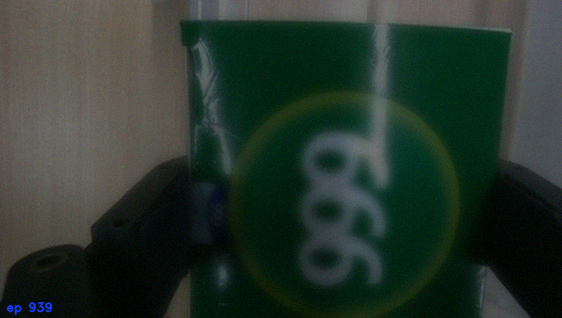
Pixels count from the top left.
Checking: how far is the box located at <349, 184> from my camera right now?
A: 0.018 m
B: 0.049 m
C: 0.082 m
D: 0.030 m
C
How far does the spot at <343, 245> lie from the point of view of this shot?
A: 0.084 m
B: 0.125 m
A
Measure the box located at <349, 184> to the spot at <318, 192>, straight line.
0.007 m
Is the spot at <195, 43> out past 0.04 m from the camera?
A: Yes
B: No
A
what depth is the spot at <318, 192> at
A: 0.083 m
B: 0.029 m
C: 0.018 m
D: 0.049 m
A
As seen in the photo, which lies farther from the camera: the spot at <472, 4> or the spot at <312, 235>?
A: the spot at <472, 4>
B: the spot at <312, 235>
A
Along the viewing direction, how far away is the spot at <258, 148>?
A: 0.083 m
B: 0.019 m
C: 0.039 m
A
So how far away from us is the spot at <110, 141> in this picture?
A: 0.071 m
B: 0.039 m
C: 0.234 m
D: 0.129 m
C
